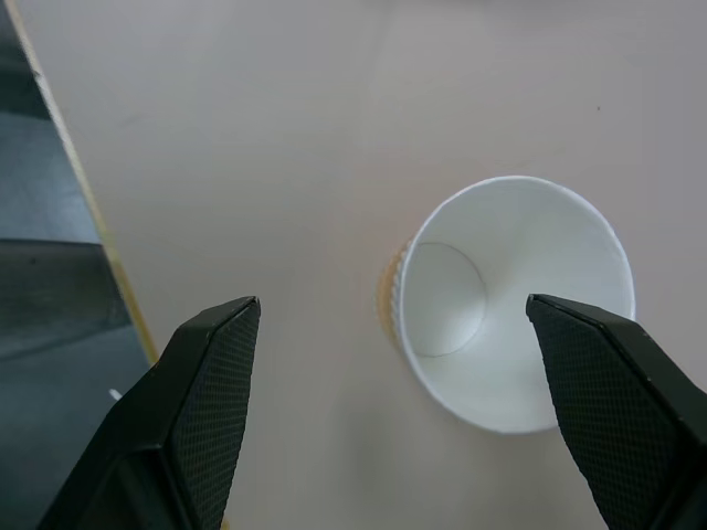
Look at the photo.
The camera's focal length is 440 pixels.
**Distance of pixel <444, 64> from the lens?**
21.3 cm.

**Depth estimate for pixel <453, 353>, please.**
20.1 cm.

**Find the depth of pixel <240, 201>.**
19.5 cm.

**How far is it from pixel <187, 505> over to pixel <444, 64>?**
21.4 cm.

**Need depth of pixel <540, 59> from the camera.**
22.1 cm.

**is pixel <462, 94> closer than 35 cm to the camera
Yes or no?**
Yes.

**Depth-wise, which is further back, pixel <358, 97> or pixel <187, 505>?**
Pixel <358, 97>.

